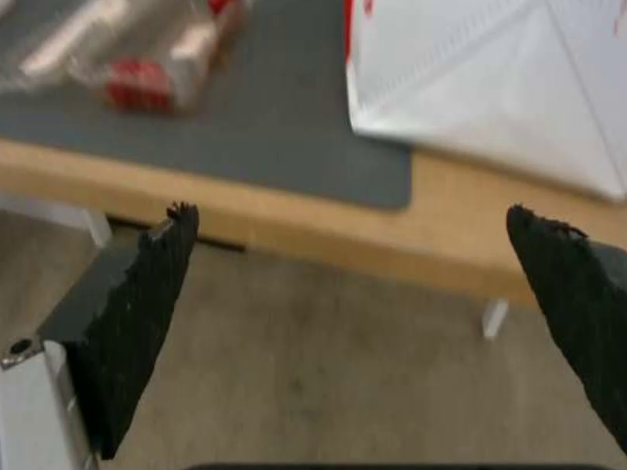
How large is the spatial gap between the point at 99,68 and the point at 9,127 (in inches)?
2.79

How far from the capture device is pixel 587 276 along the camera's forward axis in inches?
3.47

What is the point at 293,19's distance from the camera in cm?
43.0

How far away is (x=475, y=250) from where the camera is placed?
9.01 inches

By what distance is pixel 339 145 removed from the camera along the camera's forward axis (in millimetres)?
284

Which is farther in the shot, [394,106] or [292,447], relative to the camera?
[292,447]

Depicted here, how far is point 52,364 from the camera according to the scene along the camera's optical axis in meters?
0.07

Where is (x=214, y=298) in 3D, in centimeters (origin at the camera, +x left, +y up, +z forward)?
(30.2, -14.7, 117.7)

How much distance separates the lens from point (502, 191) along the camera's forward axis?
10.19 inches

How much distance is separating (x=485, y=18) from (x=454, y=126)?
0.06 m

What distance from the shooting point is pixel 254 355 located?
3.523 ft

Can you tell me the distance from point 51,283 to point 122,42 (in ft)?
3.43

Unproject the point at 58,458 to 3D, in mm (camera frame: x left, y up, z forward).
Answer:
(37, -24, 56)

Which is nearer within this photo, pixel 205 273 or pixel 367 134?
pixel 367 134

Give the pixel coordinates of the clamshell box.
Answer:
[138, 56]

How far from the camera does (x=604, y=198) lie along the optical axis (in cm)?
25.1

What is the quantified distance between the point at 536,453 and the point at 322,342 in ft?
1.93
